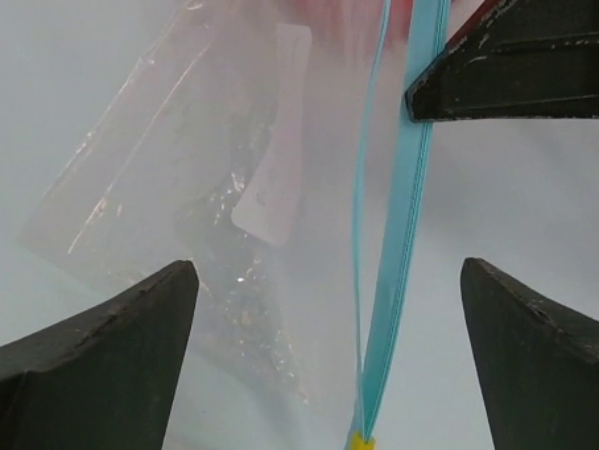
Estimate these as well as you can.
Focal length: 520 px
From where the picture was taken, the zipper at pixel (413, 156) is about 165 mm away.
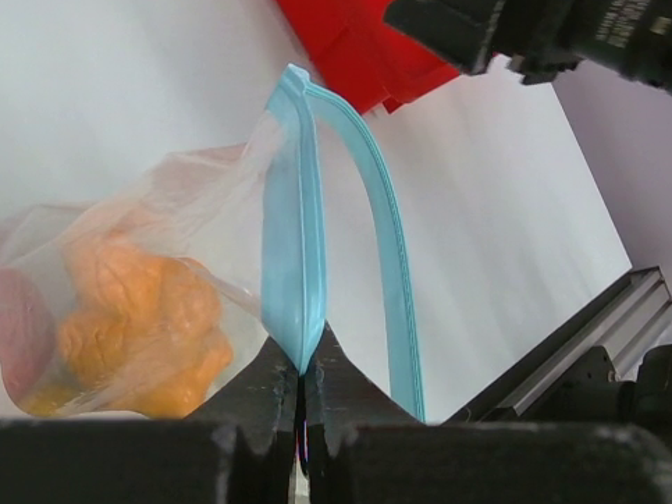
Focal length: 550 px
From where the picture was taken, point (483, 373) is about 485 mm away.
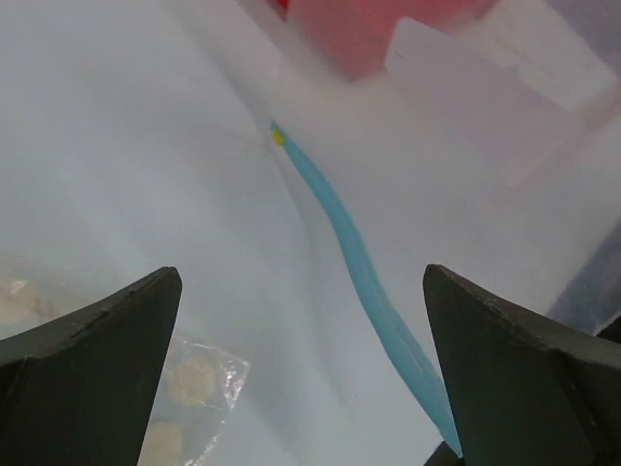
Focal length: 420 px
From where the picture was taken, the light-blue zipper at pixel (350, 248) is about 352 mm away.
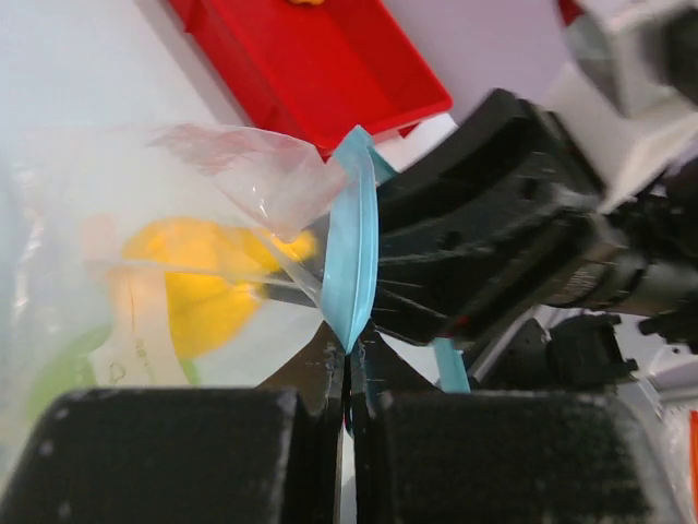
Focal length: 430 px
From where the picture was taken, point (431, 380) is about 474 mm away.
